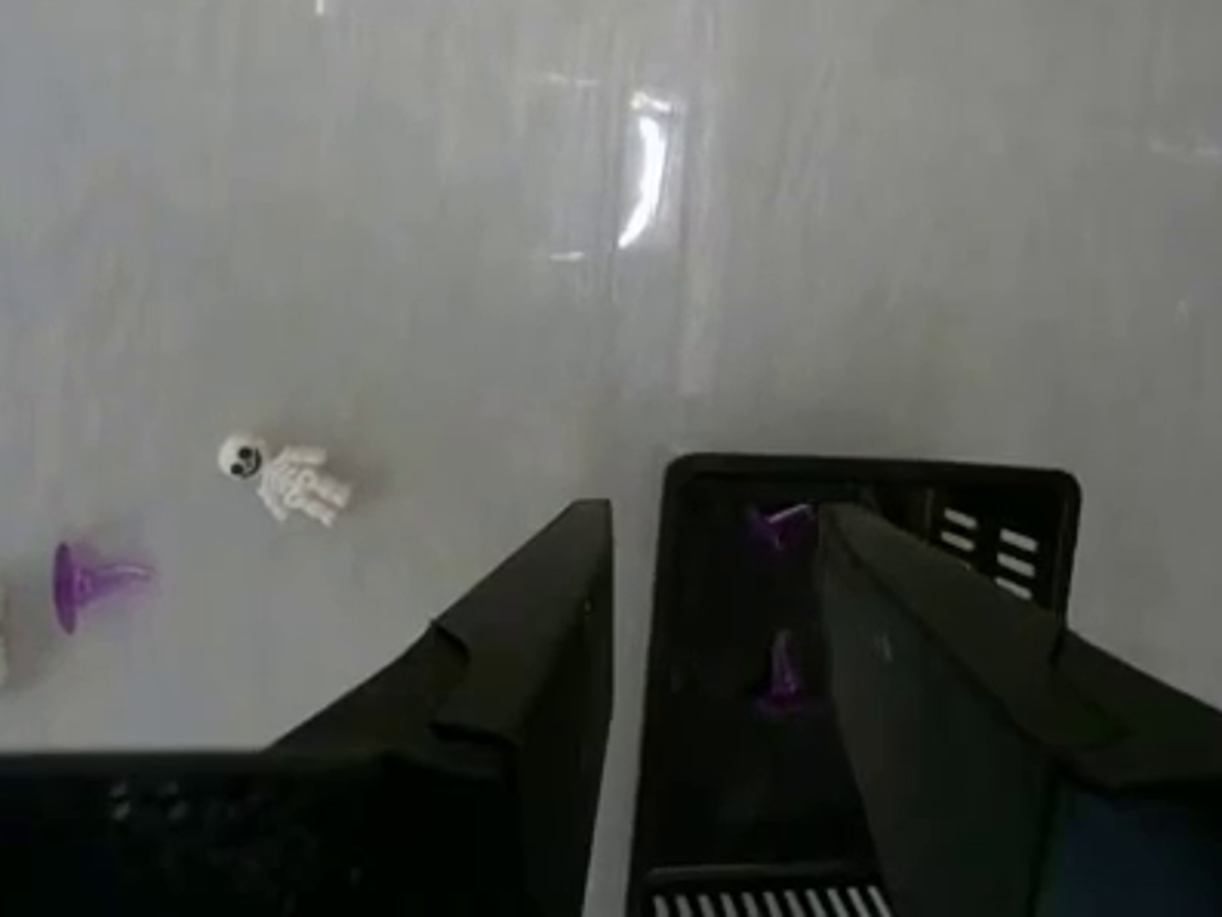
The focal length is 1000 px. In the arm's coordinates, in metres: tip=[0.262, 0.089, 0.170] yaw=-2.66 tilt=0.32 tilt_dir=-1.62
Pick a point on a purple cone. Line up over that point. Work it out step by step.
Purple cone: at (93, 576)
Spot straight below the gripper: (566, 394)
Offset right in the image ≈ -0.127 m
Offset up in the image ≈ -0.046 m
Image right, in the arm's axes = (cos(yaw), sin(yaw)) = (cos(-2.66), sin(-2.66)) = (-0.886, -0.463)
Image up, in the arm's axes = (-sin(yaw), cos(yaw)) = (0.463, -0.886)
Move = offset right * image right + offset up * image up = -0.127 * (-0.886, -0.463) + (-0.046) * (0.463, -0.886) = (0.091, 0.100) m
Goal = tip + move = (0.262, 0.089) + (0.091, 0.100) = (0.353, 0.189) m
Length of the move = sqrt(0.091^2 + 0.100^2) = 0.135 m
Lined up to begin with (within 0.02 m)? 0.135 >= 0.02, so no
